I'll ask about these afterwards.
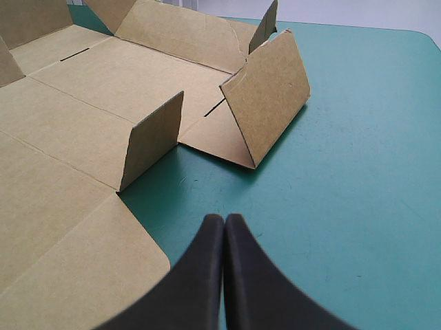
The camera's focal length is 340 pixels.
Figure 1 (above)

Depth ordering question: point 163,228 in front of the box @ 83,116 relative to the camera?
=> Yes
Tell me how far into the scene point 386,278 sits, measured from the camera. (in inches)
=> 11.3 inches
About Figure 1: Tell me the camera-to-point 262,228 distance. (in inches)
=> 12.5 inches
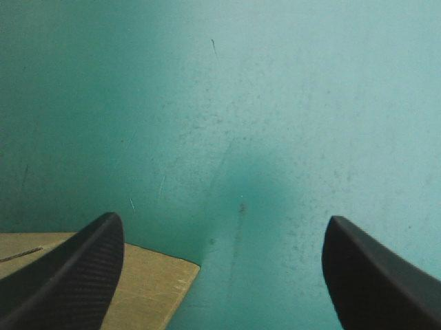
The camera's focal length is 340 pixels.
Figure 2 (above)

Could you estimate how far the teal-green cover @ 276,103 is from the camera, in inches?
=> 11.3 inches
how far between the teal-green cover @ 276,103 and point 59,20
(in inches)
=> 8.1 inches
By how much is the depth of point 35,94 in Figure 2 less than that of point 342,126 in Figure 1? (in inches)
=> 5.4 inches
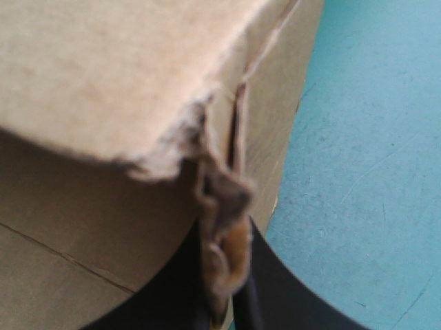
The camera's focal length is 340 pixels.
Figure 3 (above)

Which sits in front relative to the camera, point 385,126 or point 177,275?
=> Point 177,275
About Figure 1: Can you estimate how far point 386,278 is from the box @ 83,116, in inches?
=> 14.7 inches
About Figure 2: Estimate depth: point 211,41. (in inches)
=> 11.5 inches
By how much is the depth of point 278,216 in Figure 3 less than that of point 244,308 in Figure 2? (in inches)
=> 1.6 inches
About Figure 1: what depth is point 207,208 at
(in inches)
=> 13.1 inches
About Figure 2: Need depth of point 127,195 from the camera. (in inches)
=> 11.6 inches
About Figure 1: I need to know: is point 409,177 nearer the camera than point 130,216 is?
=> No
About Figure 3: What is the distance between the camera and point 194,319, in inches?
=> 2.4 inches
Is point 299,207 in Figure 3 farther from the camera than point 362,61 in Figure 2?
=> No
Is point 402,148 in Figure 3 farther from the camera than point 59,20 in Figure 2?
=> No
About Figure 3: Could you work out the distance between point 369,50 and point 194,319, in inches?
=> 12.3 inches
